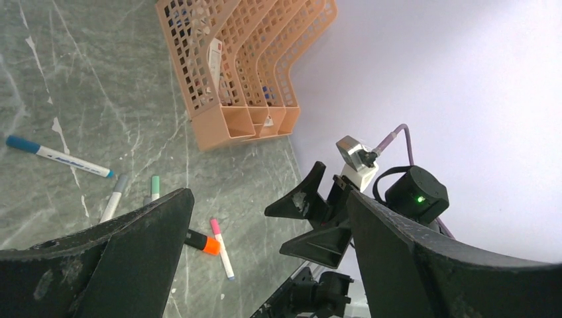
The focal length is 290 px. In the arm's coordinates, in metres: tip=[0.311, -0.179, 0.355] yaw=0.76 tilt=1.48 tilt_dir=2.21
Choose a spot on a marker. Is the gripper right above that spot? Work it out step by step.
Marker: pixel (16, 142)
Where the gripper would land: (37, 263)
Gap right in the picture: about -0.072 m
Gap up in the picture: about 0.128 m
Picture right, in the arm's axes = (cos(yaw), sin(yaw)) = (cos(0.76), sin(0.76)) = (0.725, 0.689)
Picture up, in the arm's axes = (-sin(yaw), cos(yaw)) = (-0.689, 0.725)
Move = gap right * picture right + gap up * picture up = -0.072 * (0.725, 0.689) + 0.128 * (-0.689, 0.725) = (-0.140, 0.043) m
Goal = tip + move = (0.311, -0.179) + (-0.140, 0.043) = (0.171, -0.136) m
Length of the move = sqrt((-0.140)^2 + 0.043^2) = 0.146 m
Lined up (within 0.02 m)? 0.146 >= 0.02, so no
